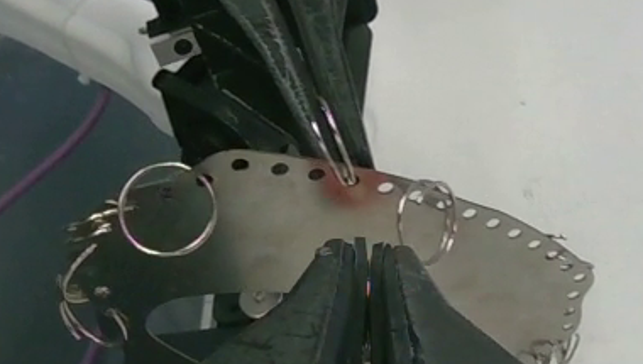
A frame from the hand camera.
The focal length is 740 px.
What distance is pixel (x=601, y=280) from the camera at?
Answer:
0.45 m
Where along the depth axis is pixel (x=71, y=126), counting from the camera?
Answer:
0.66 m
I need to know which is nearer the camera, pixel (x=401, y=226) or pixel (x=12, y=271).
Answer:
pixel (x=401, y=226)
